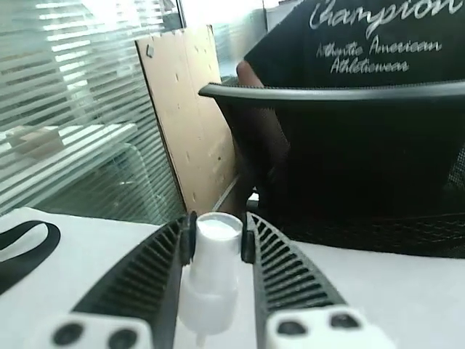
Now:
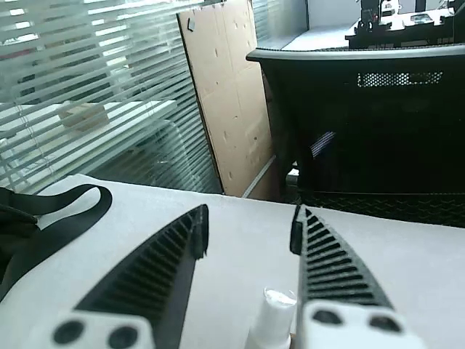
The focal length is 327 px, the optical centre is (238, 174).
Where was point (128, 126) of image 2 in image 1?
[86, 152]
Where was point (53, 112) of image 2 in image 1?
[4, 140]
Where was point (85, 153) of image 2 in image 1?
[38, 181]
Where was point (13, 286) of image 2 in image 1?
out of view
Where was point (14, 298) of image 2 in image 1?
out of view
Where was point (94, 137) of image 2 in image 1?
[48, 164]
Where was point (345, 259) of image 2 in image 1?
on the gripper
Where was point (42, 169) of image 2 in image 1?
out of view
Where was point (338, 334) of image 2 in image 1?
on the gripper
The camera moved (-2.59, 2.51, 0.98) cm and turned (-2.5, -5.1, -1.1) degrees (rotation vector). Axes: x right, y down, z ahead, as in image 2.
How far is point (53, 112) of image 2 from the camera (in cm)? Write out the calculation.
Same point in image 1: (4, 140)
Lens distortion: small
Without the rotation = (4, 140) rotated by (2.5, 5.1, 1.1) degrees = (45, 124)
Shift in y = 124 - 112 = 12 px
Pixels from centre = 124 - 174 = -50 px
Depth = (focal length × move down - pixels from centre × move ahead) / shift = (327 × 2.51 - (-50) × 0.98) / 12 = (820.77 - (-49)) / 12 = 869.77 / 12 = 72.5 cm
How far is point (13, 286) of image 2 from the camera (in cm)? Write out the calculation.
Same point in image 1: out of view, so can't triangulate
Depth by eye ≈ 43.2 cm
